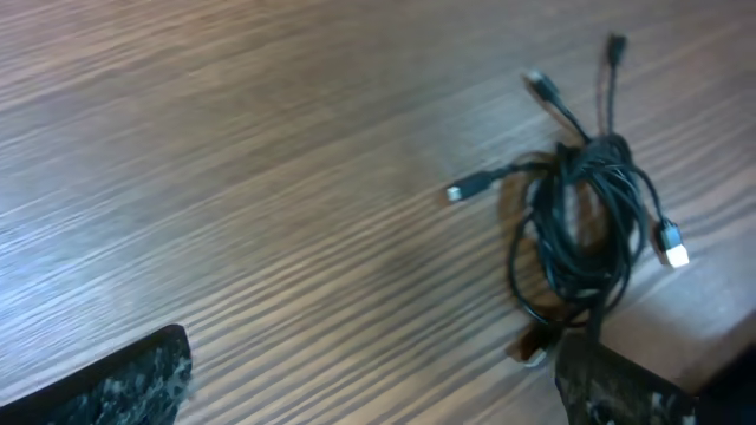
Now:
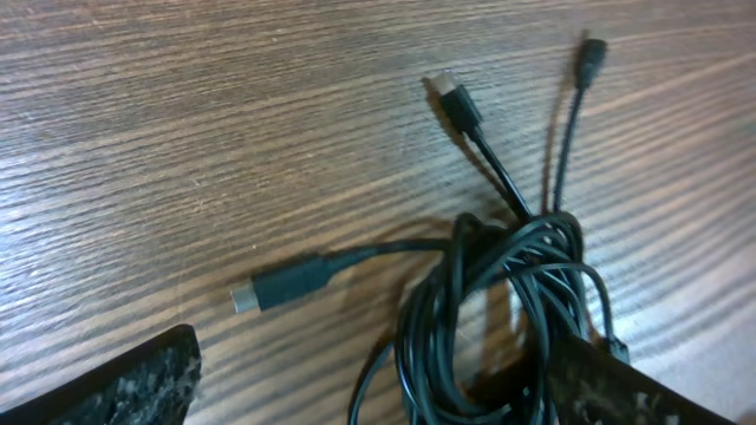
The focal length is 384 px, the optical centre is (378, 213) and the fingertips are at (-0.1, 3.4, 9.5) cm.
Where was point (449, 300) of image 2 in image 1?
[561, 182]
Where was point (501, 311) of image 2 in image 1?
[586, 205]
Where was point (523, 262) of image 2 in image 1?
[594, 167]
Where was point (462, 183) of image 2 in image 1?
[550, 130]
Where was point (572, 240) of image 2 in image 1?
[623, 152]
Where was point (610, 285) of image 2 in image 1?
[657, 187]
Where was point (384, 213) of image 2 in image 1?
[511, 150]
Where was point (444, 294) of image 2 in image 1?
[557, 179]
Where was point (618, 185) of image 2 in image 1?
[651, 124]
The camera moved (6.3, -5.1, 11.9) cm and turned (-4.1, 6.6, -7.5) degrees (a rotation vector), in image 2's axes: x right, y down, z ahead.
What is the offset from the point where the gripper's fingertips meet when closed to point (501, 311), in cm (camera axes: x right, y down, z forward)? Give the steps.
Same point in image 1: (586, 205)
Lens distortion: small
Without the rotation = (586, 205) rotated by (4.1, -6.6, 7.5) degrees = (533, 202)
Shift in y = 202 - 311 = -109 px
Pixels from centre = 202 - 213 = -11 px
Depth = (focal length * move down - pixels from centre * move ahead) / shift = (384 * (-5.1) - (-11) * 11.9) / (-109) = (-1958.4 - (-130.9)) / (-109) = -1827.5 / (-109) = 16.8 cm
Right of the camera = (x - centre x) * depth / focal length = (501 - 378) * 16.8 / 384 = 5.4 cm
Down from the camera = (y - centre y) * depth / focal length = (311 - 213) * 16.8 / 384 = 4.3 cm
Offset = (right, down, depth) - fingertips = (5.4, 4.3, 16.8) - (-0.1, 3.4, 9.5) = (5.5, 0.9, 7.3) cm
If I closed now, would that point be between the fingertips? no
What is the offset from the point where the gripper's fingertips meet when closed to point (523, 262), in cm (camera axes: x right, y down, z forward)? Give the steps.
Same point in image 1: (594, 167)
Lens distortion: small
Without the rotation = (594, 167) rotated by (4.1, -6.6, 7.5) degrees = (546, 167)
Shift in y = 167 - 262 = -95 px
Pixels from centre = 167 - 213 = -46 px
Depth = (focal length * move down - pixels from centre * move ahead) / shift = (384 * (-5.1) - (-46) * 11.9) / (-95) = (-1958.4 - (-547.4)) / (-95) = -1411 / (-95) = 14.9 cm
Right of the camera = (x - centre x) * depth / focal length = (523 - 378) * 14.9 / 384 = 5.6 cm
Down from the camera = (y - centre y) * depth / focal length = (262 - 213) * 14.9 / 384 = 1.9 cm
Offset = (right, down, depth) - fingertips = (5.6, 1.9, 14.9) - (-0.1, 3.4, 9.5) = (5.7, -1.5, 5.4) cm
If I closed now, would that point be between the fingertips? no
